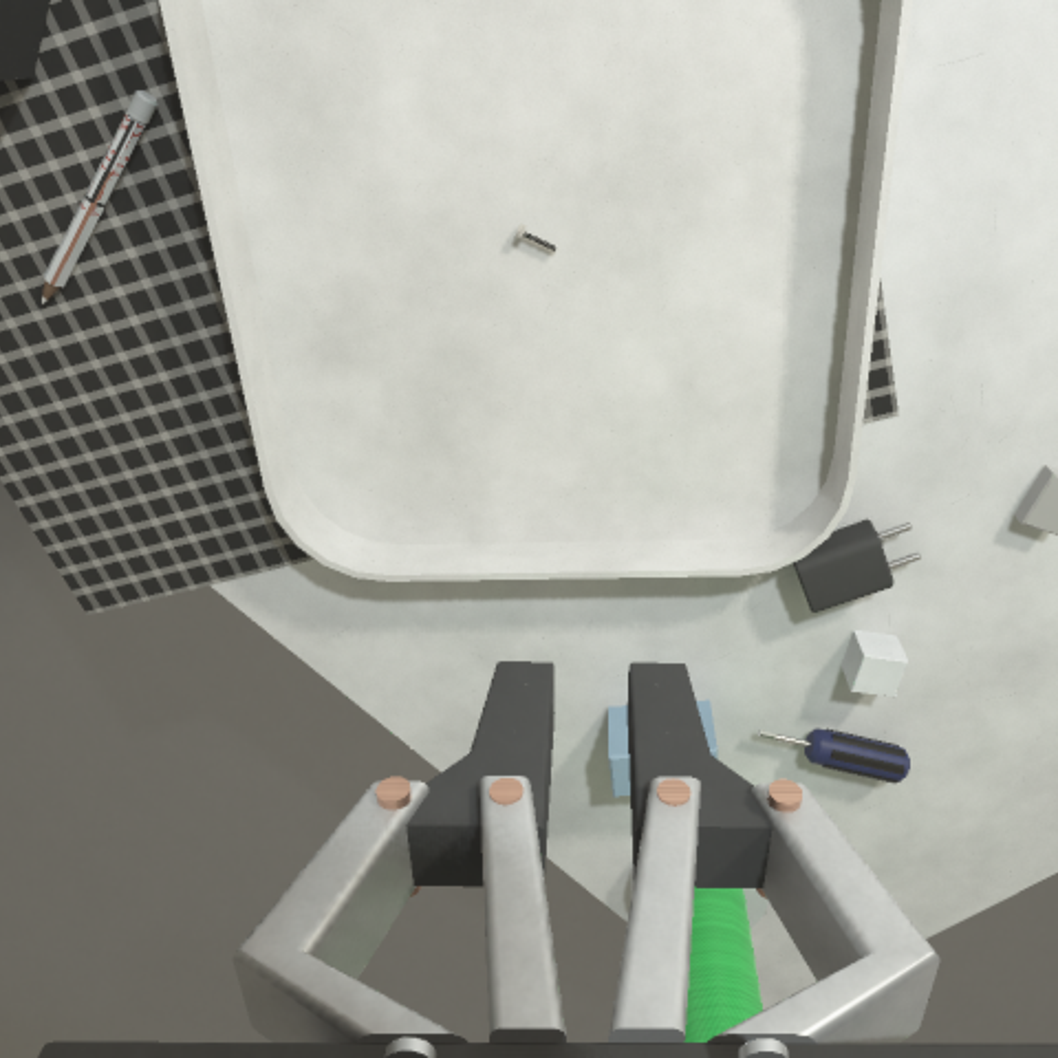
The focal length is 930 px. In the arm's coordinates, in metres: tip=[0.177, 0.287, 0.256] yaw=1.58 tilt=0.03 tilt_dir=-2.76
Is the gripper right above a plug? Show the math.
Plug: pixel (849, 565)
Spot straight below the gripper: (602, 276)
Gap right in the picture ~ 0.127 m
Gap up in the picture ~ -0.138 m
Picture right, in the arm's axes = (cos(yaw), sin(yaw)) = (cos(1.58), sin(1.58)) = (-0.009, 1.000)
Picture up, in the arm's axes = (-sin(yaw), cos(yaw)) = (-1.000, -0.009)
Move = gap right * picture right + gap up * picture up = 0.127 * (-0.009, 1.000) + (-0.138) * (-1.000, -0.009) = (0.137, 0.128) m
Target = tip + move = (0.177, 0.287) + (0.137, 0.128) = (0.314, 0.415) m
Distance to move = sqrt(0.137**2 + 0.128**2) = 0.187 m
Lined up (within 0.02 m)? 0.187 >= 0.02, so no
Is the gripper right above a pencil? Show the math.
Pencil: pixel (100, 190)
Spot straight below the gripper: (602, 276)
Gap right in the picture ~ -0.217 m
Gap up in the picture ~ 0.034 m
Picture right, in the arm's axes = (cos(yaw), sin(yaw)) = (cos(1.58), sin(1.58)) = (-0.009, 1.000)
Picture up, in the arm's axes = (-sin(yaw), cos(yaw)) = (-1.000, -0.009)
Move = gap right * picture right + gap up * picture up = -0.217 * (-0.009, 1.000) + 0.034 * (-1.000, -0.009) = (-0.032, -0.217) m
Target = tip + move = (0.177, 0.287) + (-0.032, -0.217) = (0.145, 0.070) m
Distance to move = sqrt((-0.032)**2 + (-0.217)**2) = 0.219 m
Lined up (within 0.02 m)? 0.219 >= 0.02, so no
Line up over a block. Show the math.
Block: pixel (873, 664)
Spot straight below the gripper: (602, 276)
Gap right in the picture ~ 0.147 m
Gap up in the picture ~ -0.199 m
Picture right, in the arm's axes = (cos(yaw), sin(yaw)) = (cos(1.58), sin(1.58)) = (-0.009, 1.000)
Picture up, in the arm's axes = (-sin(yaw), cos(yaw)) = (-1.000, -0.009)
Move = gap right * picture right + gap up * picture up = 0.147 * (-0.009, 1.000) + (-0.199) * (-1.000, -0.009) = (0.198, 0.149) m
Target = tip + move = (0.177, 0.287) + (0.198, 0.149) = (0.375, 0.436) m
Distance to move = sqrt(0.198**2 + 0.149**2) = 0.248 m
Lined up already (within 0.02 m)? 0.248 >= 0.02, so no
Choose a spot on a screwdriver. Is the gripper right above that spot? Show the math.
Screwdriver: pixel (851, 754)
Spot straight below the gripper: (602, 276)
Gap right in the picture ~ 0.147 m
Gap up in the picture ~ -0.267 m
Picture right, in the arm's axes = (cos(yaw), sin(yaw)) = (cos(1.58), sin(1.58)) = (-0.009, 1.000)
Picture up, in the arm's axes = (-sin(yaw), cos(yaw)) = (-1.000, -0.009)
Move = gap right * picture right + gap up * picture up = 0.147 * (-0.009, 1.000) + (-0.267) * (-1.000, -0.009) = (0.266, 0.149) m
Target = tip + move = (0.177, 0.287) + (0.266, 0.149) = (0.443, 0.436) m
Distance to move = sqrt(0.266**2 + 0.149**2) = 0.305 m
Lined up (within 0.02 m)? 0.305 >= 0.02, so no
